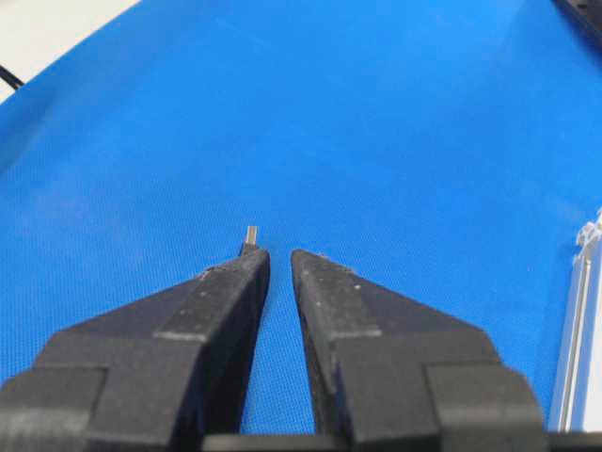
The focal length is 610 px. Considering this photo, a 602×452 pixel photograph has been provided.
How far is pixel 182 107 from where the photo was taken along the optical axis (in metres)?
0.34

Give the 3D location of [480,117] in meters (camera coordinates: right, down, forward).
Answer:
(0.114, -0.073, 0.379)

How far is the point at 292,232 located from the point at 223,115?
8.7 centimetres

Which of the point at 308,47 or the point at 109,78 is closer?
the point at 109,78

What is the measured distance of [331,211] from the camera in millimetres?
306

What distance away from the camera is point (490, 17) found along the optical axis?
1.520 feet

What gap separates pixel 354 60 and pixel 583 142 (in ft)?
0.50

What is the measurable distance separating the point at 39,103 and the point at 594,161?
1.054 ft

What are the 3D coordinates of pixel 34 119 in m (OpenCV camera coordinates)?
(-0.133, -0.059, 0.310)

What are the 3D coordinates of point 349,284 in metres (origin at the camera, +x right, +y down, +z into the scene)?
(0.009, 0.009, 0.110)

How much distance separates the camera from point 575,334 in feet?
0.92

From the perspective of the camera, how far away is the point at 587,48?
1.515 ft

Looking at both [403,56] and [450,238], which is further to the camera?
[403,56]

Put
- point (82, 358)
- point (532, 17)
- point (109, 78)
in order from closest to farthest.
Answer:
1. point (82, 358)
2. point (109, 78)
3. point (532, 17)

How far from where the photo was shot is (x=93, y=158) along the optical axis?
0.30 meters

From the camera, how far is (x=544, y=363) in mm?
272

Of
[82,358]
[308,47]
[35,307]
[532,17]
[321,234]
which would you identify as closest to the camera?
[82,358]

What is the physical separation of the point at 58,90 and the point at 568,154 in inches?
11.71

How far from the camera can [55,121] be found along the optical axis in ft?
1.02

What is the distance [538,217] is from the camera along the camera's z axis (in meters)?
0.33

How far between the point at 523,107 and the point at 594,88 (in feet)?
0.24

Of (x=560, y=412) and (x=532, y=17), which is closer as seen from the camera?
(x=560, y=412)

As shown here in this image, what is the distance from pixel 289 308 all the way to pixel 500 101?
22.1 cm
